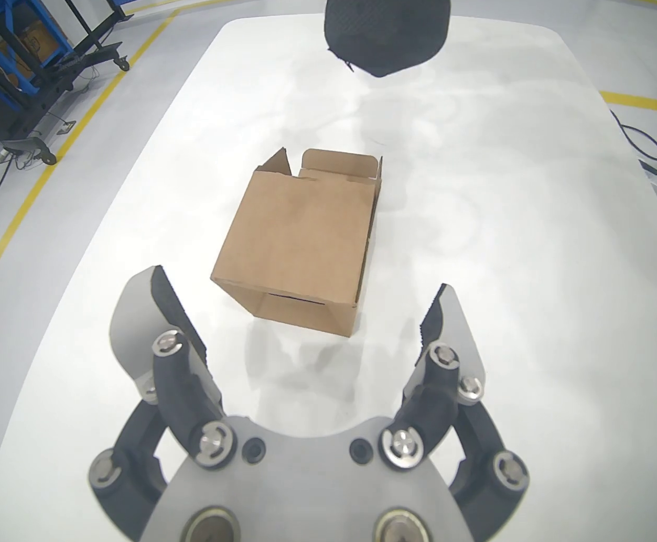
1. The spot at (x=170, y=77) or the table seen at (x=463, y=203), which one's closer?
The table seen at (x=463, y=203), it seems.
2. How much further from the lens than the carton seen at (x=300, y=239) is the spot at (x=151, y=110)? Roughly is fine.
My estimate is 50 inches.
3. What's the distance from my viewpoint to the spot at (x=331, y=390)? Roughly is fine.
I'd estimate 7 inches.
4. The spot at (x=151, y=384) — depth? Roughly is fine.
3 inches, roughly.
5. How far back from the lens is the spot at (x=402, y=63)? Roughly is fine.
Close to 5 inches.
6. What's the depth to the spot at (x=81, y=228)? Roughly is fine.
The camera is 42 inches from the spot at (x=81, y=228).
